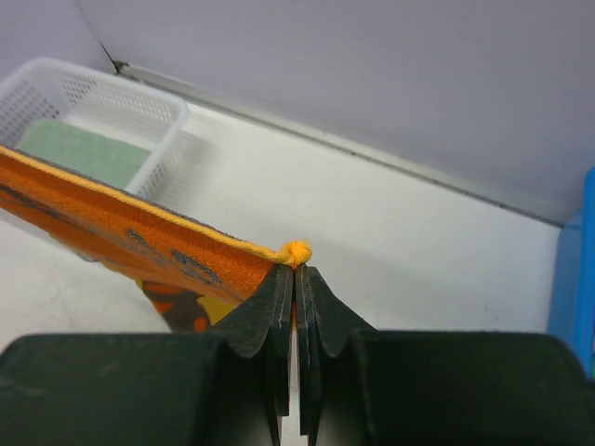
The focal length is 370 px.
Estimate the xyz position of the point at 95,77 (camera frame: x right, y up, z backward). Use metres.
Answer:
(-0.348, 0.251, -0.629)

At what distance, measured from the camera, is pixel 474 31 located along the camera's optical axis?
1.333ft

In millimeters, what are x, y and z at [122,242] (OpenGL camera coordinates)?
(-92, -11, -193)

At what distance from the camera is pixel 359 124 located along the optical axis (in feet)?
2.01

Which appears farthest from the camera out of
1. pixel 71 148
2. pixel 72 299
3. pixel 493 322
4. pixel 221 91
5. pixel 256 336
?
pixel 221 91

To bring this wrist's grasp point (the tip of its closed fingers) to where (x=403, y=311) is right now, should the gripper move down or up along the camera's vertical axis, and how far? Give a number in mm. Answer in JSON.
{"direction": "down", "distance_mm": 106}

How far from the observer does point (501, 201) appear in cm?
58.4

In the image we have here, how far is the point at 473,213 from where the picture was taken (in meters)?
0.57

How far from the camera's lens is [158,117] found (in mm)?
619

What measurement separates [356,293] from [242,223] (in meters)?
0.21

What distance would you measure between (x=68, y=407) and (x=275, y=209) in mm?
566

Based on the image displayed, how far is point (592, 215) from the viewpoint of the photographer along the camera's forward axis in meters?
0.42

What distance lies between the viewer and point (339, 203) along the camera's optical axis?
1.937 ft

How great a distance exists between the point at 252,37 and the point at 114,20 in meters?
0.32

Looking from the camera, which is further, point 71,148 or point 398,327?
point 71,148

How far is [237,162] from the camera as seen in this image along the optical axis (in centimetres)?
64.2

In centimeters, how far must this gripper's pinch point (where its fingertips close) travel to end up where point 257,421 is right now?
9.1

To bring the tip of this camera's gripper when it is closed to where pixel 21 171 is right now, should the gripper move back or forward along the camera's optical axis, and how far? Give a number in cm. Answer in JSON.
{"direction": "forward", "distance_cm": 2.6}

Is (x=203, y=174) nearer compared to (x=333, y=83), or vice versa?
(x=333, y=83)

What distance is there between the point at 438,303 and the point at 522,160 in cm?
24.2

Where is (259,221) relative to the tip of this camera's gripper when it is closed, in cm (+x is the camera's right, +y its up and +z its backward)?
(-5.4, 1.9, -43.5)

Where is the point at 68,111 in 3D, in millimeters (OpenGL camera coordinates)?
(-447, 216, -712)

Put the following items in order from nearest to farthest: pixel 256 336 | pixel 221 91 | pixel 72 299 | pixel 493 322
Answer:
pixel 256 336 < pixel 493 322 < pixel 72 299 < pixel 221 91

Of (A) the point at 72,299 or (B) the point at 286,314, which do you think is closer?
(B) the point at 286,314

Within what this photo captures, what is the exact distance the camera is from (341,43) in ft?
1.63

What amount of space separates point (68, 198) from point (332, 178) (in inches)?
18.69

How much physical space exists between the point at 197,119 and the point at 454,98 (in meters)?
0.45
